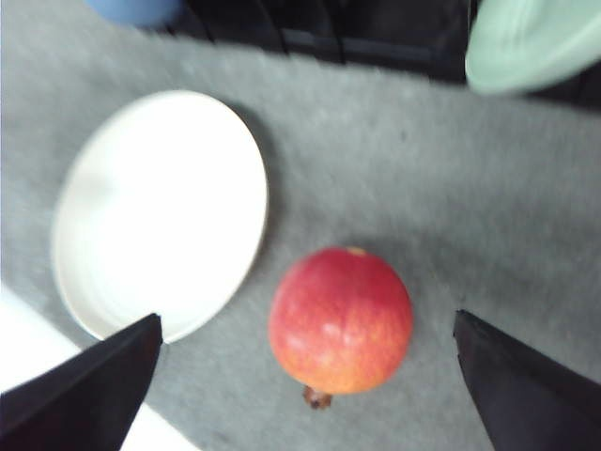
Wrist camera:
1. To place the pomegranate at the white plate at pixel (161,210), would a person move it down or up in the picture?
up
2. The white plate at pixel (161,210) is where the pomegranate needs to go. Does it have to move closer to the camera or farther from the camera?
farther
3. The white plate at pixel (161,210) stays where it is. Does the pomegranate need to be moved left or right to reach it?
left
